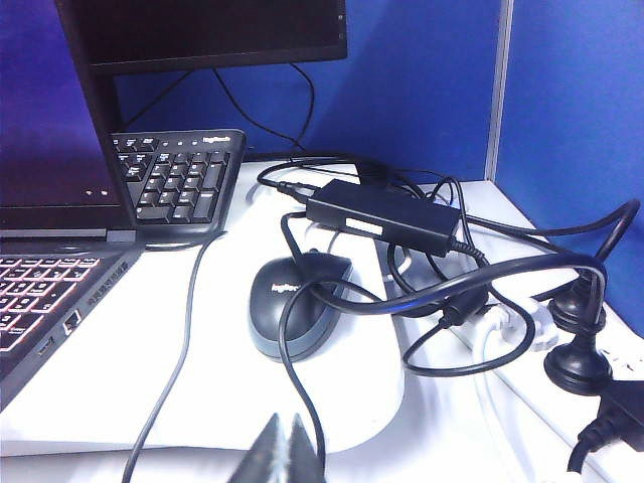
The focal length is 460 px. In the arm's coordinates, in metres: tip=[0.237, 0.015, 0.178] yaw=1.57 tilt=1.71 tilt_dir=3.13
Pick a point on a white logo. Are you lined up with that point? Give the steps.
White logo: pixel (278, 287)
Where the gripper would land if lowered vertically: below the picture
Error right in the picture ≈ -0.030 m
Error up in the picture ≈ 0.168 m
Picture right, in the arm's axes = (cos(yaw), sin(yaw)) = (cos(1.57), sin(1.57)) = (0.001, 1.000)
Picture up, in the arm's axes = (-sin(yaw), cos(yaw)) = (-1.000, 0.001)
Move = error right × picture right + error up × picture up = -0.030 × (0.001, 1.000) + 0.168 × (-1.000, 0.001) = (-0.168, -0.030) m
Target = tip + move = (0.237, 0.015) + (-0.168, -0.030) = (0.069, -0.015) m
Length of the move = √((-0.168)² + (-0.030)²) = 0.171 m
Lined up (within 0.02 m)? 0.171 ≥ 0.02, so no
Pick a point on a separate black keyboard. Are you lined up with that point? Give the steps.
Separate black keyboard: pixel (179, 175)
Where the gripper would land if lowered vertically: below the picture
Error right in the picture ≈ -0.150 m
Error up in the picture ≈ 0.367 m
Picture right, in the arm's axes = (cos(yaw), sin(yaw)) = (cos(1.57), sin(1.57)) = (0.001, 1.000)
Picture up, in the arm's axes = (-sin(yaw), cos(yaw)) = (-1.000, 0.001)
Move = error right × picture right + error up × picture up = -0.150 × (0.001, 1.000) + 0.367 × (-1.000, 0.001) = (-0.367, -0.150) m
Target = tip + move = (0.237, 0.015) + (-0.367, -0.150) = (-0.130, -0.135) m
Length of the move = √((-0.367)² + (-0.150)²) = 0.396 m
Lined up (within 0.02 m)? 0.396 ≥ 0.02, so no
